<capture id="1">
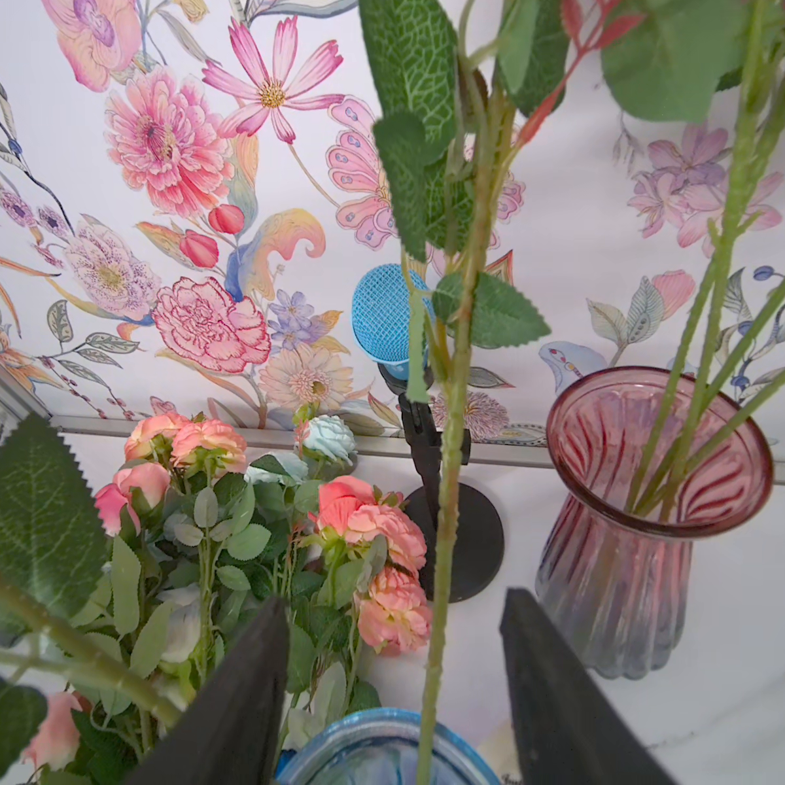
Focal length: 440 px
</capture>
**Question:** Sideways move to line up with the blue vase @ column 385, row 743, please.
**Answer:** 0.3 centimetres left

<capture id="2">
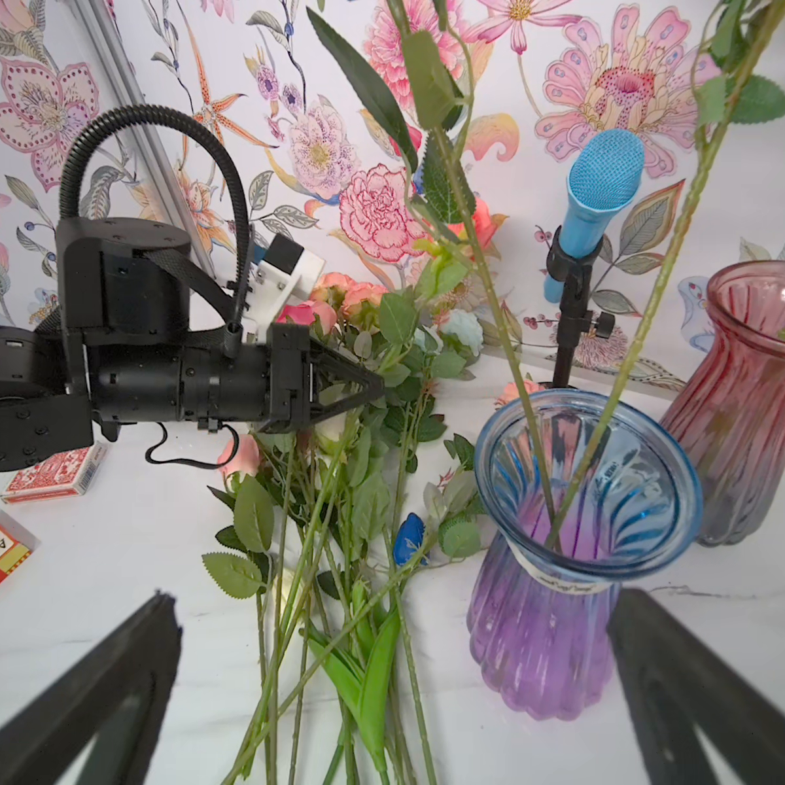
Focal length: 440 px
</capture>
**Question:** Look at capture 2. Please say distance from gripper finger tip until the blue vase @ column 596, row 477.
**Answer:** 19.0 centimetres

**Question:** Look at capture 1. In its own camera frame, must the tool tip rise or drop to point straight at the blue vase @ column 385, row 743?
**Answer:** down

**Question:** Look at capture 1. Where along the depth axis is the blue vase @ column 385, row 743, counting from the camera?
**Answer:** 16.0 centimetres

